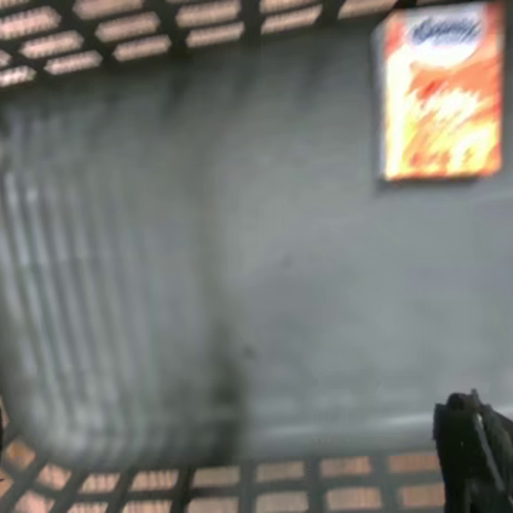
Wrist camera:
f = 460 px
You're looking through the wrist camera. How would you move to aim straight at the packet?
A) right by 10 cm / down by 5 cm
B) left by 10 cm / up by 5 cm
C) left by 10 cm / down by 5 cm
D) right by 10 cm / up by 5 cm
D
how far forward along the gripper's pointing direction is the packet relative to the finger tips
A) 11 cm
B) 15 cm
B
